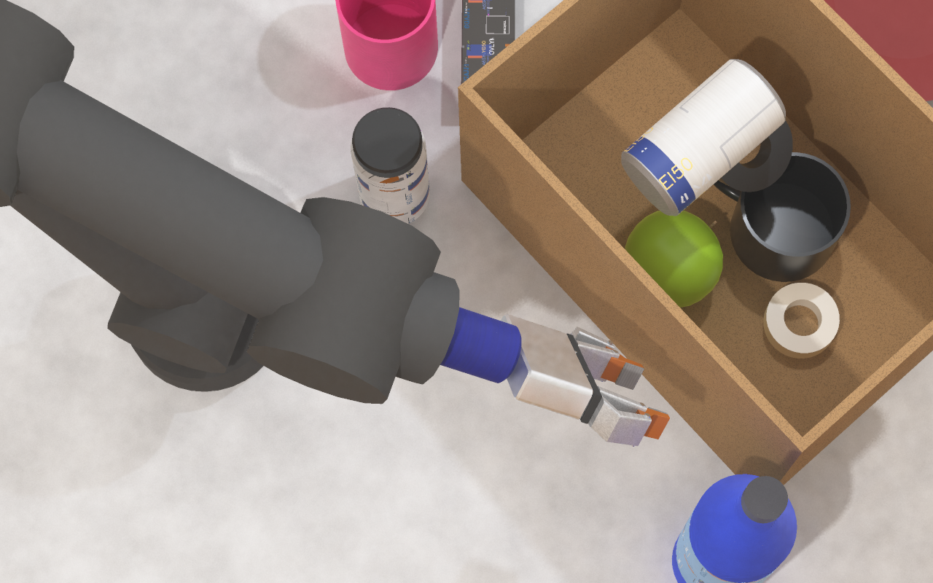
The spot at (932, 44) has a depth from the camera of 179 cm.
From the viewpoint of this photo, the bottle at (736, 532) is 144 cm away.
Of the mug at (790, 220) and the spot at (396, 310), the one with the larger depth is the mug at (790, 220).
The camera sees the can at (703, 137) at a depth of 156 cm.
